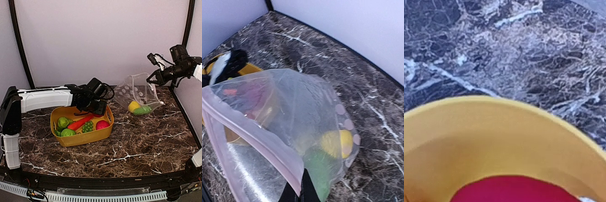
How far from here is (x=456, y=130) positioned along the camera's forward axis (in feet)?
0.402

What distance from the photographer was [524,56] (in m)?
0.243

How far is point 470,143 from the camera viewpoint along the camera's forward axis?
0.444 feet

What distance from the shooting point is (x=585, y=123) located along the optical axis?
22.4 centimetres

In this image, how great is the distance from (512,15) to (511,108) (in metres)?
0.168

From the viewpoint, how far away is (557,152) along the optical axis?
11.8 cm

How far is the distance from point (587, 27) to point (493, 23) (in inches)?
3.07

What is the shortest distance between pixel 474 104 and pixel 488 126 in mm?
16

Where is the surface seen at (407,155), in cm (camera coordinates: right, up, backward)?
(-4.0, -2.2, -12.4)

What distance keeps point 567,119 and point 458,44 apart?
0.104m

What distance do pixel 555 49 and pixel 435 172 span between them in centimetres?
14.1

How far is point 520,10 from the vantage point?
0.258 metres

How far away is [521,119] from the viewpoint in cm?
11.0

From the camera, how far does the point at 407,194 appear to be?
6.26 inches

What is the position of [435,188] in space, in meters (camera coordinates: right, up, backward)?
(-0.040, -0.049, -0.171)

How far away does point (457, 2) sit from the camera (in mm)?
262

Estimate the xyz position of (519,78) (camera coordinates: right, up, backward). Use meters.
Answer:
(0.011, 0.017, -0.236)
